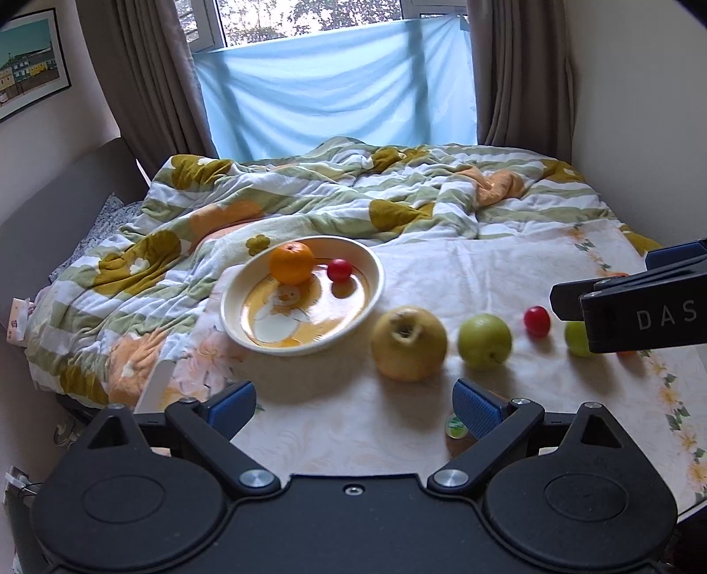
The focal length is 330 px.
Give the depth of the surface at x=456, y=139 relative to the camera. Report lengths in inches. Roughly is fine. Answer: 55 inches.
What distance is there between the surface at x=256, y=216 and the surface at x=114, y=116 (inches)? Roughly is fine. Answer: 44 inches.
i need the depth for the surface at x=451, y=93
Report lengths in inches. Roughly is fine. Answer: 49 inches.
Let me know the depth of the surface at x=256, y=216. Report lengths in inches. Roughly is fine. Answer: 37 inches.
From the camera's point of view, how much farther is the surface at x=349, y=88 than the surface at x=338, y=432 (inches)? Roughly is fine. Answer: 39 inches.
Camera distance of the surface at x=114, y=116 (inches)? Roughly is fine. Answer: 42 inches.
